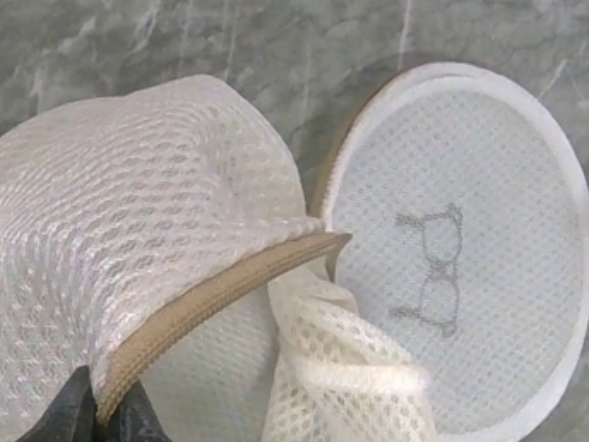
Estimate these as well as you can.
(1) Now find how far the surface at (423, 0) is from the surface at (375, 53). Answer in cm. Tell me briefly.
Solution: About 3.3 cm, straight-line.
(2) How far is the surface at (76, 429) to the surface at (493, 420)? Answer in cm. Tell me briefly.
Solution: About 27.5 cm, straight-line.
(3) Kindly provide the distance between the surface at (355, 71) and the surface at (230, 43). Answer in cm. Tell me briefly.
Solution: Straight line: 5.6 cm.
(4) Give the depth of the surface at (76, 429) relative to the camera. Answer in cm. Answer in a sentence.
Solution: The surface at (76, 429) sits about 10.0 cm away.
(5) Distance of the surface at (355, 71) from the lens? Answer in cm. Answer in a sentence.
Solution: Its depth is about 32.2 cm.
